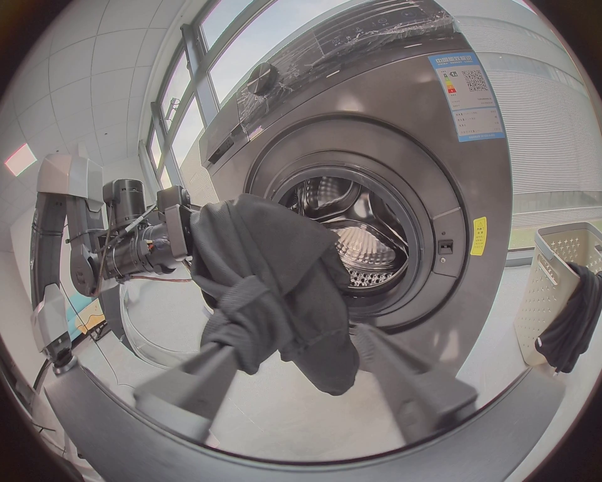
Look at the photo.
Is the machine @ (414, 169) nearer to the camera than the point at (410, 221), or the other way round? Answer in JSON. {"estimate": "machine @ (414, 169)"}
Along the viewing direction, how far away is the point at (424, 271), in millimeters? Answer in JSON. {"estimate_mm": 221}
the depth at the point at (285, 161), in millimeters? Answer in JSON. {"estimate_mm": 273}
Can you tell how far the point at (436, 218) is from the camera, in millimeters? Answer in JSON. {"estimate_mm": 182}
